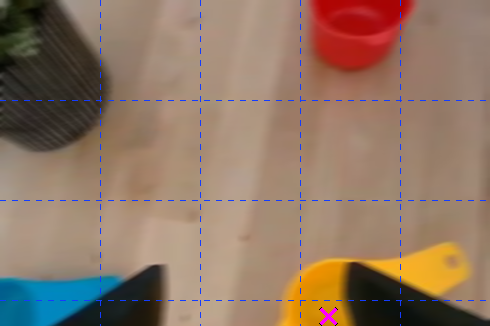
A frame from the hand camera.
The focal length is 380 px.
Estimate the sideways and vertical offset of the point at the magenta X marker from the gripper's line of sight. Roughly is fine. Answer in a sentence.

Correction is 3 inches to the right and 4 inches down.

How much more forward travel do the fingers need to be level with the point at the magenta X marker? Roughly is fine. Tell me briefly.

The point at the magenta X marker: 5 inches.

